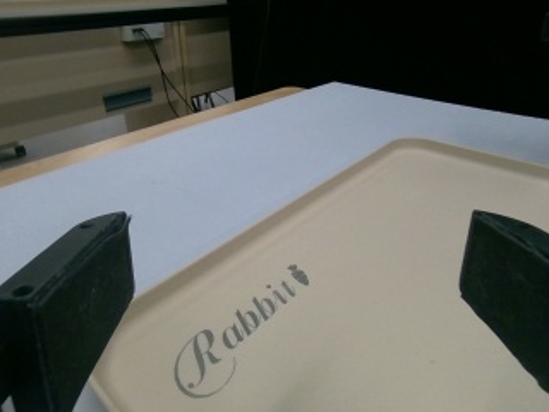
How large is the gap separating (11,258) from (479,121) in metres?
0.531

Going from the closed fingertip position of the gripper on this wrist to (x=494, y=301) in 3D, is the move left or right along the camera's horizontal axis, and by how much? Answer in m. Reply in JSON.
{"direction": "right", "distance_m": 0.045}

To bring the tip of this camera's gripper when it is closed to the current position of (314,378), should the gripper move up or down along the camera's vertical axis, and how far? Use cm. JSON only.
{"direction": "down", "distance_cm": 7.2}

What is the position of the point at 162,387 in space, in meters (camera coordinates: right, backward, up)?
(-0.051, -0.165, -0.082)

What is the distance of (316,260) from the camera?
24.5 cm

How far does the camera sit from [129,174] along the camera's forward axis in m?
0.353

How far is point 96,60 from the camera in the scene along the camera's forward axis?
1251 mm

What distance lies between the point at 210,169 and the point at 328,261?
172 mm

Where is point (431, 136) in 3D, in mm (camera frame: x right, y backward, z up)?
(184, -446, 82)

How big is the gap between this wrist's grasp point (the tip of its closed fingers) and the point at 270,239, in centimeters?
15.0

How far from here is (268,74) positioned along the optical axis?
1.334 metres

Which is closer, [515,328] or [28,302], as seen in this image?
[28,302]

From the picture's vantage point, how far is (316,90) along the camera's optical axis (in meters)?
0.636

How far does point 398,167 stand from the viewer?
1.207 feet

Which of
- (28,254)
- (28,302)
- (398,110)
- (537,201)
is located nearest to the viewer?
(28,302)

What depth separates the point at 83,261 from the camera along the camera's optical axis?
0.069 m

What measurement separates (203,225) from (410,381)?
0.566 feet

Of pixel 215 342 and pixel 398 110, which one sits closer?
pixel 215 342

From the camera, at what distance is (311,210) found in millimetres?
296

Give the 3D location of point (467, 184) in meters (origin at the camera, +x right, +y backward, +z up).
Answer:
(0.172, -0.340, 0.019)

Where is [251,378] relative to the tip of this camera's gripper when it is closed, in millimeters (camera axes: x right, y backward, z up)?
(-15, -57, -72)

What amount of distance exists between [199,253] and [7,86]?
1200 millimetres

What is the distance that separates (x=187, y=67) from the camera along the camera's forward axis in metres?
1.515

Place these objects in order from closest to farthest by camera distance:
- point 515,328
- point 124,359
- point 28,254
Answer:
point 515,328
point 124,359
point 28,254

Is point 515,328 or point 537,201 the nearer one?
point 515,328

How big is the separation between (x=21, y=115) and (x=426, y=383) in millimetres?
1367

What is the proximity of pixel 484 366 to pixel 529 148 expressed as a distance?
324 millimetres
